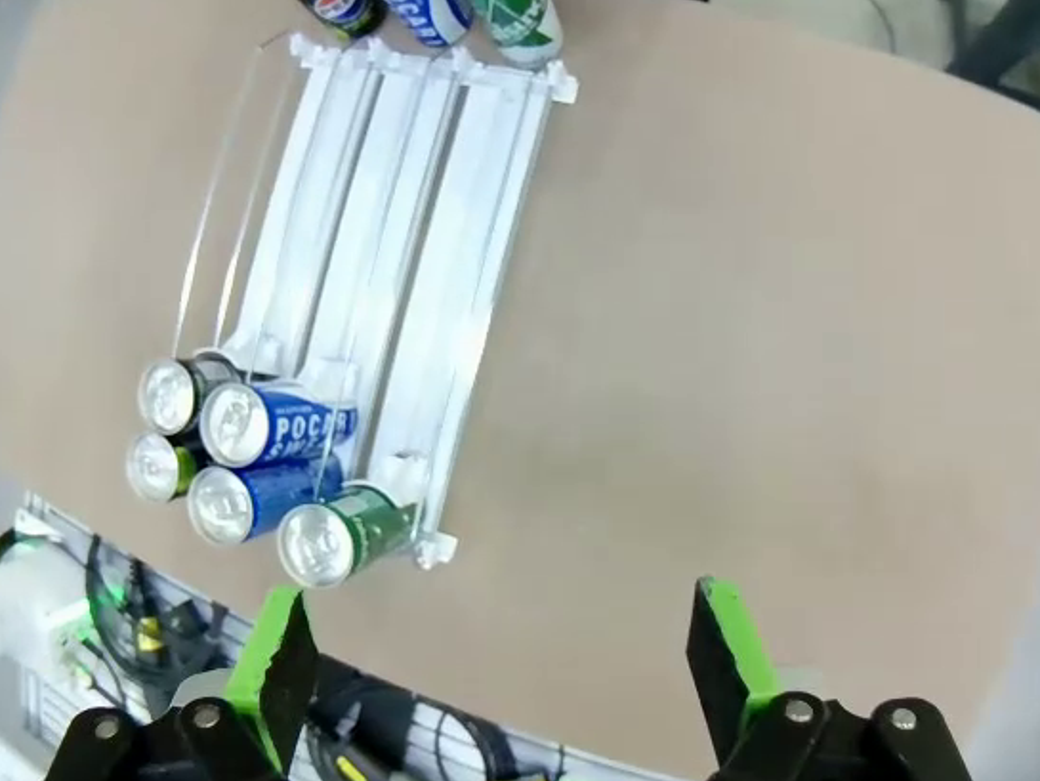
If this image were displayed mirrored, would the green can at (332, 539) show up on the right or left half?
right
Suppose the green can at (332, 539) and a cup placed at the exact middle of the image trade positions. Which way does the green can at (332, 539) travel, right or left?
right
